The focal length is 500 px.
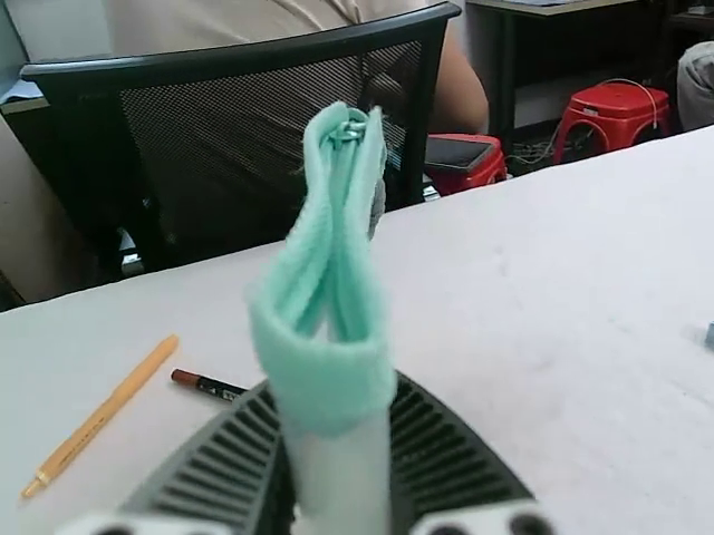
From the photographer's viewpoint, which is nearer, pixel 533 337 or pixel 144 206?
pixel 533 337

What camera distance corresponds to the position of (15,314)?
0.467 metres

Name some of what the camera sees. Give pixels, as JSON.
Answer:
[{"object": "black mesh chair", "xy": [222, 124]}]

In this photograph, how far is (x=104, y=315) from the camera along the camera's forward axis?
438 mm

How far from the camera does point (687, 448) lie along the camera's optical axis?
0.258 meters

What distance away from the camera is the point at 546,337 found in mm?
330

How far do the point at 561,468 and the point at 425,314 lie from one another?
0.459 ft

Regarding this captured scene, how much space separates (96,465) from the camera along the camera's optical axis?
0.311m

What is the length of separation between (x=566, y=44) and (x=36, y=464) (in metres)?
2.332

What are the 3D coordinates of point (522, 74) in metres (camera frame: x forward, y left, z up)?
(2.149, -0.701, 0.834)

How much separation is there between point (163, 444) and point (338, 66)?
46.7 centimetres

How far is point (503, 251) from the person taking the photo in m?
0.413

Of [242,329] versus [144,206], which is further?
[144,206]

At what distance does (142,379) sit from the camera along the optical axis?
0.360 m

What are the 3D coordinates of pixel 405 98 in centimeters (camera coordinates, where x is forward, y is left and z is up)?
(68.7, -6.5, 23.4)

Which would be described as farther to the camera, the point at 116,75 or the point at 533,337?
the point at 116,75

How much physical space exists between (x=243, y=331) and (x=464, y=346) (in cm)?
16.6

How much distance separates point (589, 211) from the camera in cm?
44.1
